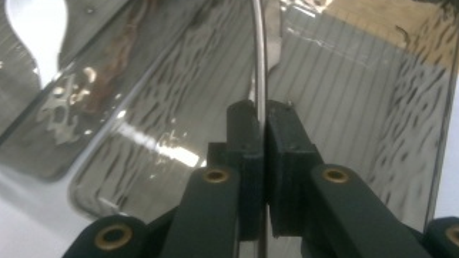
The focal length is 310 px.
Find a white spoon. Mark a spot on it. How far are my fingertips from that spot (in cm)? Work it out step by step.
Where the fingertips would meet: pixel (255, 122), depth ≈ 11.2 cm
White spoon: pixel (34, 3), depth ≈ 23.8 cm
Ahead = object depth − fingertip depth = 23.8 − 11.2 = 12.6 cm
Right of the fingertips ≈ -16.0 cm
Down from the fingertips ≈ -8.5 cm
Straight-line distance = √(ahead² + right² + down²) = √(12.6² + (-16.0)² + (-8.5)²) = 22.1 cm
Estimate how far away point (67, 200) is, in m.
0.204
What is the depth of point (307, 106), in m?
0.247
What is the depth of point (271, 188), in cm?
8.0
